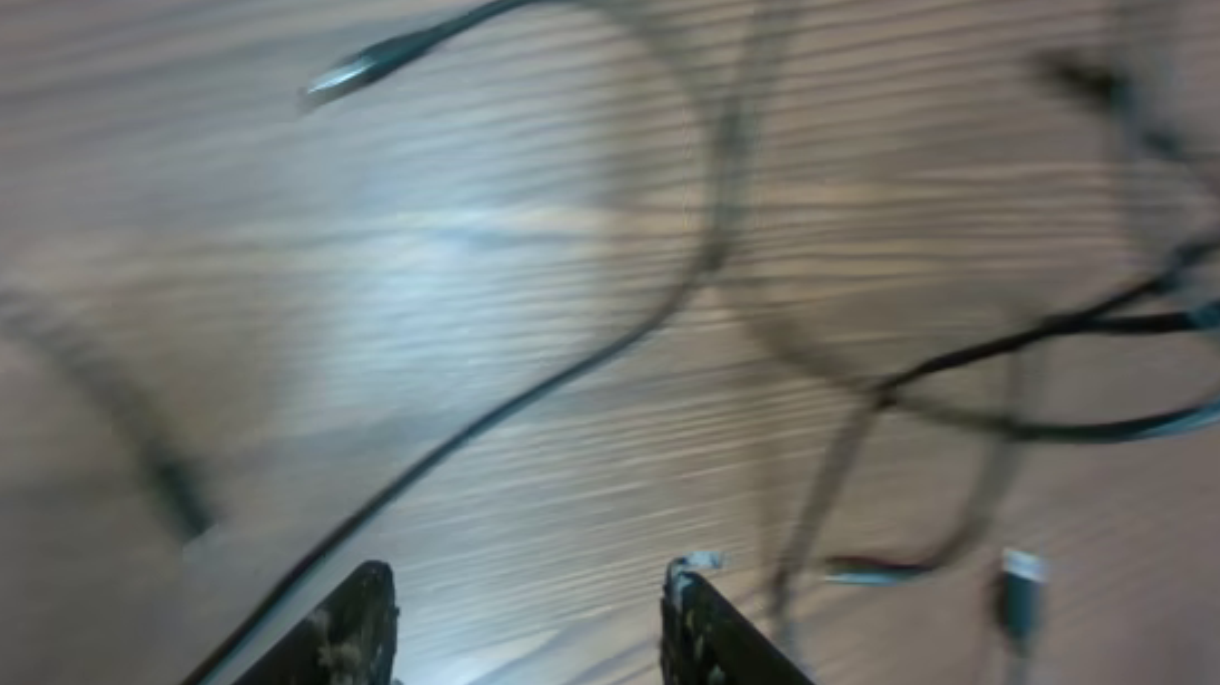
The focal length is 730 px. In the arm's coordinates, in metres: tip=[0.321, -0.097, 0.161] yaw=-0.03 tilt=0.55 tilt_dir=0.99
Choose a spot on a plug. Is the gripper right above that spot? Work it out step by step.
Plug: at (351, 79)
Where the gripper would land: (388, 442)
Error right in the picture ≈ -0.015 m
Error up in the picture ≈ 0.128 m
Picture right, in the arm's axes = (cos(yaw), sin(yaw)) = (cos(-0.03), sin(-0.03)) = (1.000, -0.030)
Picture up, in the arm's axes = (-sin(yaw), cos(yaw)) = (0.030, 1.000)
Move = error right × picture right + error up × picture up = -0.015 × (1.000, -0.030) + 0.128 × (0.030, 1.000) = (-0.011, 0.128) m
New position = tip + move = (0.321, -0.097) + (-0.011, 0.128) = (0.310, 0.031) m
Length of the move = √((-0.011)² + 0.128²) = 0.128 m
Lined up (within 0.02 m)? 0.128 ≥ 0.02, so no
